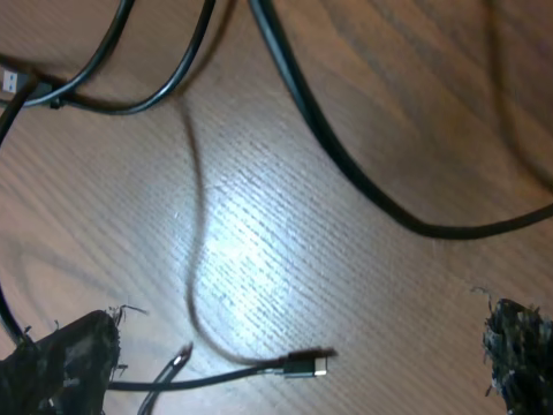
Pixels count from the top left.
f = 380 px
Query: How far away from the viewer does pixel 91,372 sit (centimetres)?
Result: 9.0 centimetres
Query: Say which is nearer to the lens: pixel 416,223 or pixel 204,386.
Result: pixel 416,223
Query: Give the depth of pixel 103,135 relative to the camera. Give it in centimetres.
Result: 21.7 centimetres
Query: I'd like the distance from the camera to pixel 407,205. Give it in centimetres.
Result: 17.3 centimetres
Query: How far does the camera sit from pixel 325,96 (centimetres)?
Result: 17.4 centimetres
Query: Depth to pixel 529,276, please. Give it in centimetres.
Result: 16.3 centimetres
